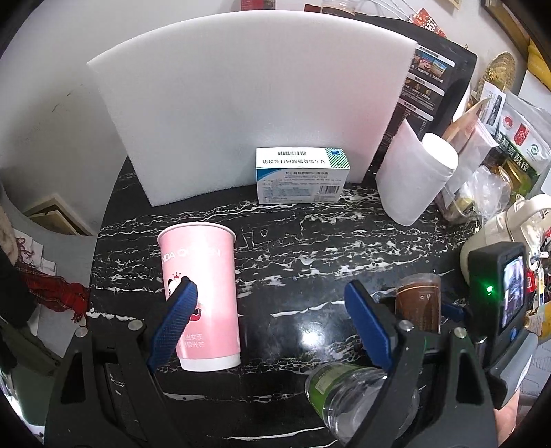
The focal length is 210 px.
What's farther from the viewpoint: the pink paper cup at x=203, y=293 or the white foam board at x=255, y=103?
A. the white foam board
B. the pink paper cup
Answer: A.
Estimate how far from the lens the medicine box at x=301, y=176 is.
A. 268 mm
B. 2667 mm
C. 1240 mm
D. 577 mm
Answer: A.
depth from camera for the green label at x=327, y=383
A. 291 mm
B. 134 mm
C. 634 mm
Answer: B.
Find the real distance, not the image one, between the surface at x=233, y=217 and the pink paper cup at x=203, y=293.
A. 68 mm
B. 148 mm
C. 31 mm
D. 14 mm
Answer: B.
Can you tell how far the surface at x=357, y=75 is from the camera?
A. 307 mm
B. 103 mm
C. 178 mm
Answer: C.
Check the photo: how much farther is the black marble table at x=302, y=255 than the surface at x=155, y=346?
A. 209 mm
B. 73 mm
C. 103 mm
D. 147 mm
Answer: A.
